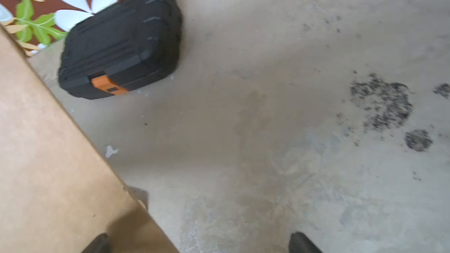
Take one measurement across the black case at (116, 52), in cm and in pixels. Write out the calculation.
Real size ≈ 25.2 cm
Edge pixels: (59, 84), (181, 17)
Size in pixels = √((181 - 59)² + (84 - 17)²) = 139 px
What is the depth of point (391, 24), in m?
0.247
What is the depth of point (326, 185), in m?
0.234
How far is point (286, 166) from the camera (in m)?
0.257
